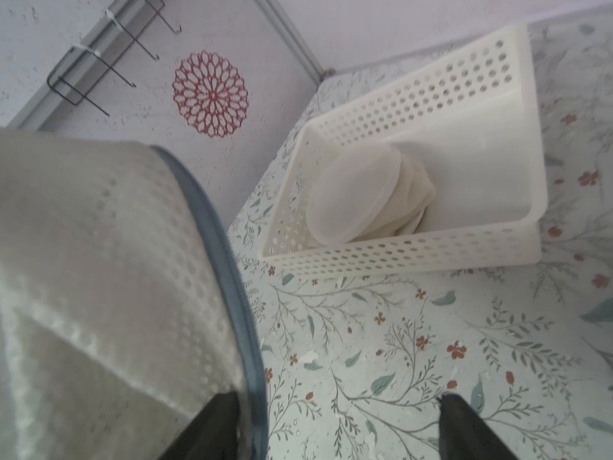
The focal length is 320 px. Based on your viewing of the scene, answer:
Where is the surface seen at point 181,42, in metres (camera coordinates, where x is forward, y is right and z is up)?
(0.699, -0.259, 0.369)

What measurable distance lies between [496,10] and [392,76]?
0.629 ft

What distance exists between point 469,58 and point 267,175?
481mm

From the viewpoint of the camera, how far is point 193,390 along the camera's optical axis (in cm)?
9.3

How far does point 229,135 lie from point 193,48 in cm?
18.0

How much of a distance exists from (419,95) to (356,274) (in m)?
0.253

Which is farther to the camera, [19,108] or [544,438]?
[19,108]

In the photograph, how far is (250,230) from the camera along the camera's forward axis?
676mm

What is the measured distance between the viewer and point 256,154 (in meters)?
0.841

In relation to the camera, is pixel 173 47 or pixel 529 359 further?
pixel 173 47

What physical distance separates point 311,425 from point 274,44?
0.790 m

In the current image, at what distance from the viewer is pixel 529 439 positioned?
223 mm

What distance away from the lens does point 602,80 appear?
0.318 m

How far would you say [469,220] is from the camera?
343mm

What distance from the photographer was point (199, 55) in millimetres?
723

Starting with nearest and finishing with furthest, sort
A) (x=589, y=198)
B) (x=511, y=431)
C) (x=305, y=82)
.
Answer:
(x=511, y=431)
(x=589, y=198)
(x=305, y=82)

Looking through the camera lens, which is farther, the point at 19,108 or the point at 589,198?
the point at 19,108

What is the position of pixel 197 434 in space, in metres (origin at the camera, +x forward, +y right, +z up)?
(0.078, -0.026, -0.046)

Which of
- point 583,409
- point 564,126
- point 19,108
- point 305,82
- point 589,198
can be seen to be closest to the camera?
point 583,409

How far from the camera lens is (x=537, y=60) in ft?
1.287

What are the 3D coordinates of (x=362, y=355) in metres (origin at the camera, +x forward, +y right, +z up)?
(0.356, 0.065, -0.134)

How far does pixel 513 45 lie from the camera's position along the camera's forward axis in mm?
348

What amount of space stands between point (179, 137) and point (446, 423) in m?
0.761
